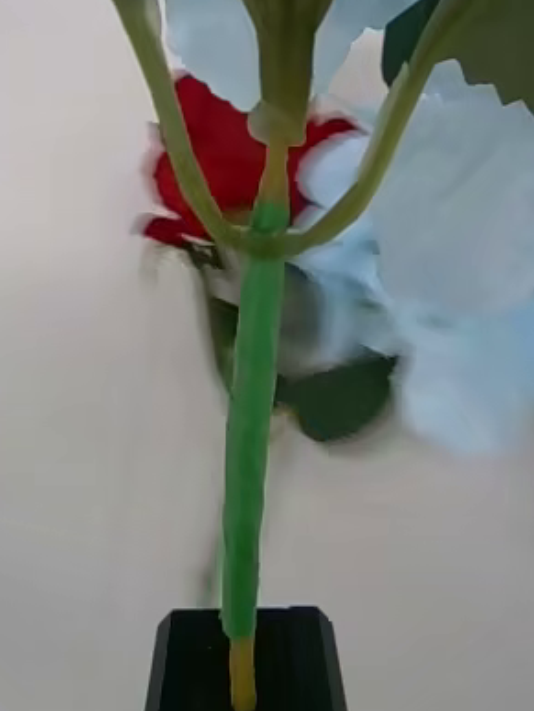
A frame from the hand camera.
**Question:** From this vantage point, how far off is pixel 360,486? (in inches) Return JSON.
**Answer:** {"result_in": 11.8}

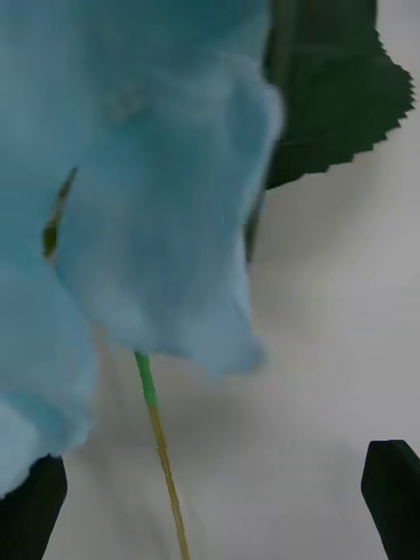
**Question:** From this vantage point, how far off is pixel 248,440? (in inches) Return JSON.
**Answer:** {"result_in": 5.6}

